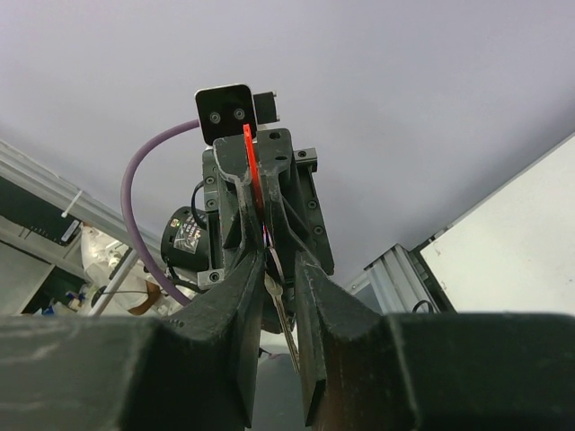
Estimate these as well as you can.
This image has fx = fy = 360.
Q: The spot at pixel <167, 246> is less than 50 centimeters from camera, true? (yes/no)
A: yes
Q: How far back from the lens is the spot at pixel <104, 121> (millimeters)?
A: The depth is 537 millimeters.
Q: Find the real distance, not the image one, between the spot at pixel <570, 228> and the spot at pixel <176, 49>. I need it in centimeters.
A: They're about 61.0 centimeters apart.
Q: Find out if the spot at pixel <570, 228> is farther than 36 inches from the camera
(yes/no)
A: no
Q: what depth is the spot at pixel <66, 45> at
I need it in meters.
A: About 0.476 meters.
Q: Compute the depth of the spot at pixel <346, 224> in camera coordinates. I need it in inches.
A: I'd say 27.2 inches.
